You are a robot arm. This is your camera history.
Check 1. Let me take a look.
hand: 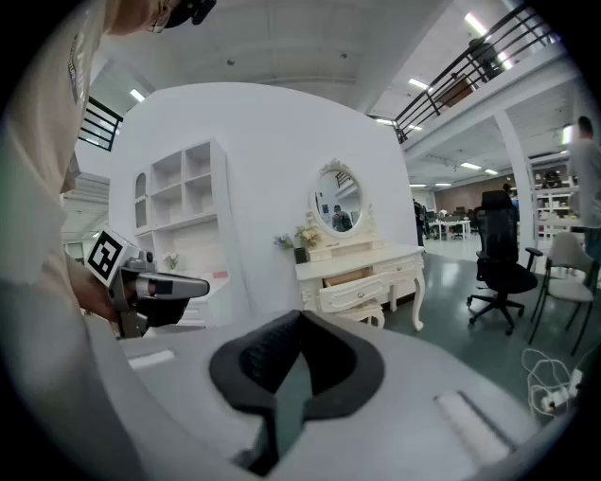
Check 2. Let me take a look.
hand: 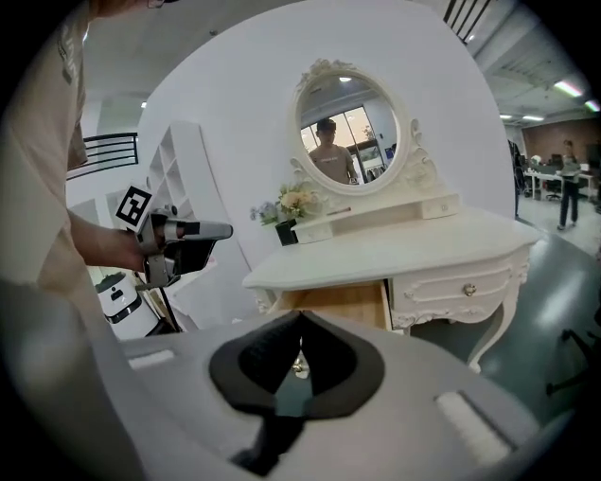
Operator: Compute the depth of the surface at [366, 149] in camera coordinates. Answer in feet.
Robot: The camera is 1.9 feet from the surface at [366, 149].
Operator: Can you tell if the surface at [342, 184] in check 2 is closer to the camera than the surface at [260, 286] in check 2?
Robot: no
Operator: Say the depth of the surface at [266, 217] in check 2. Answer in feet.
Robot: Roughly 2.6 feet.
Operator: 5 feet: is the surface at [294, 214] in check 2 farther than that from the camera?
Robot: no
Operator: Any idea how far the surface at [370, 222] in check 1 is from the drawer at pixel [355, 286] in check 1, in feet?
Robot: Somewhere around 2.8 feet.
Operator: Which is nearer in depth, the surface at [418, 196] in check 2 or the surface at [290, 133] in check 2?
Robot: The surface at [418, 196] in check 2 is in front.
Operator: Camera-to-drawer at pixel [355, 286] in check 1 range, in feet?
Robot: It's roughly 2.2 feet from the lens.
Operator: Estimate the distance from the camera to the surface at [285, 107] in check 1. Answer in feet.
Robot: Maybe 3.9 feet.
